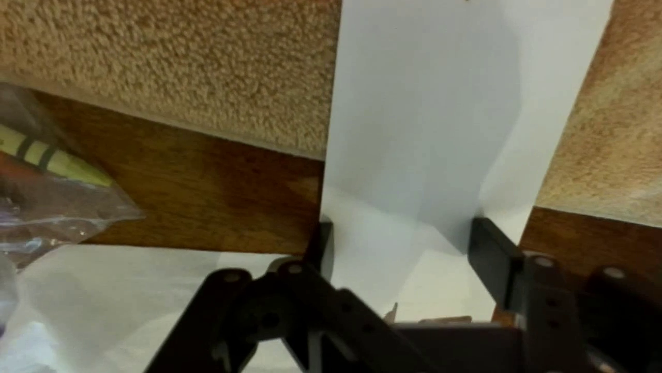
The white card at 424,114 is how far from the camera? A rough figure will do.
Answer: Looks like 6 in.
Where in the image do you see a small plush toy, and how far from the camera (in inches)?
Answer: I don't see the small plush toy anywhere in the frame.
